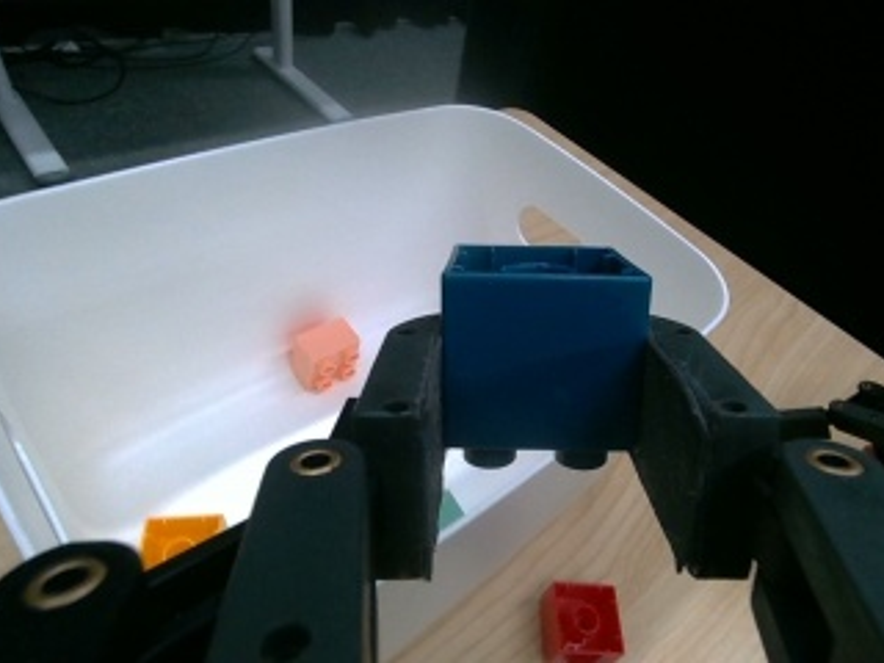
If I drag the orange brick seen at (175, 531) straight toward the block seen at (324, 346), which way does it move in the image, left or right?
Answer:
right
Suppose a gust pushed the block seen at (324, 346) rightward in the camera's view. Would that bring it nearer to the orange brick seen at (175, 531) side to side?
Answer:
no
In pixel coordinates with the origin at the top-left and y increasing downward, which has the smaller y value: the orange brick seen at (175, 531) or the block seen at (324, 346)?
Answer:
the block
